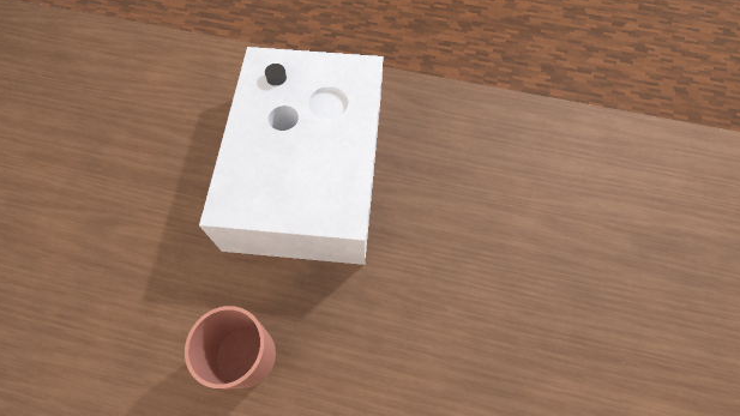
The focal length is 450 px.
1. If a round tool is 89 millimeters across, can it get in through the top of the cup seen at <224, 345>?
no
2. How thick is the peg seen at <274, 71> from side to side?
21 millimeters
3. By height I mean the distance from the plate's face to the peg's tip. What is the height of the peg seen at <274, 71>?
10 millimeters
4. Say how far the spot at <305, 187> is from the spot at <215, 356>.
173 millimeters
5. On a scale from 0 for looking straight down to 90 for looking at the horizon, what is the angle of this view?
24°
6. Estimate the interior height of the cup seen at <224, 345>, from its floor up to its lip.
66 millimeters
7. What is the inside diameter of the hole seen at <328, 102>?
40 millimeters
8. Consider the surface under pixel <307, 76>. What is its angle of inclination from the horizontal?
0°
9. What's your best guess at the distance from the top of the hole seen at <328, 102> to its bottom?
6 millimeters
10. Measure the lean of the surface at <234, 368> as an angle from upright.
90°
